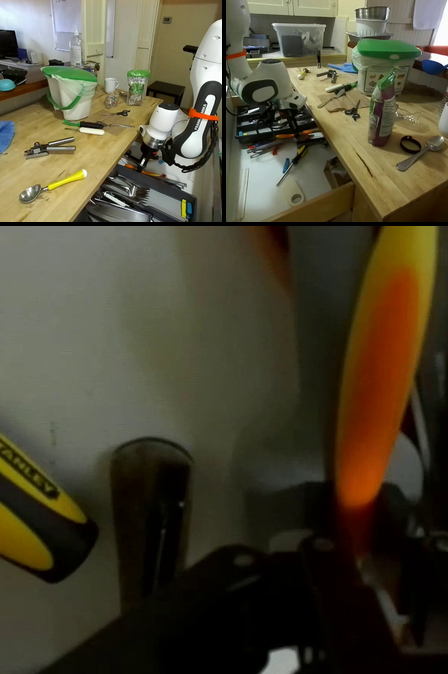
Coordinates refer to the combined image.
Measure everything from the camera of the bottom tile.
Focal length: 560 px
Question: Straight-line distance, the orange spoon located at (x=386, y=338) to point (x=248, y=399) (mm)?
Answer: 62 millimetres.

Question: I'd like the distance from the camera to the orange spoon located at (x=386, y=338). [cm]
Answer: 11.5 centimetres.

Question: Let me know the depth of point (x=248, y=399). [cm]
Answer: 17.1 centimetres.

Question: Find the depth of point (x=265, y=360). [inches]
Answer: 6.5 inches.

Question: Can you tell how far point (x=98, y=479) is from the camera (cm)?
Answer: 18.5 centimetres.

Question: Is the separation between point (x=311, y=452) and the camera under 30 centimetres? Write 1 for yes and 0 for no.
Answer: 1

